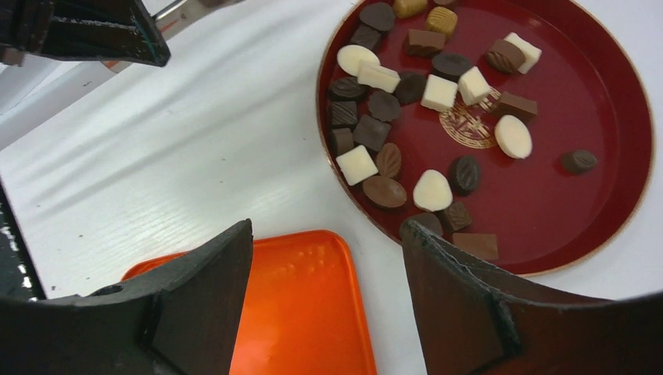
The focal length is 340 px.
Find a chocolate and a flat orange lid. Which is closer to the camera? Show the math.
Chocolate: pixel (438, 92), depth ≈ 30.2 cm
Flat orange lid: pixel (313, 312), depth ≈ 26.8 cm
Comparison: 26.8 < 30.2
Closer to the camera: flat orange lid
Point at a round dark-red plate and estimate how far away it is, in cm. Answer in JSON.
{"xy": [594, 203], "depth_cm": 30.1}
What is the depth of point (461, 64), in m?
0.311
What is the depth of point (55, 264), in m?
0.273
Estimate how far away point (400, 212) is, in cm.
28.5
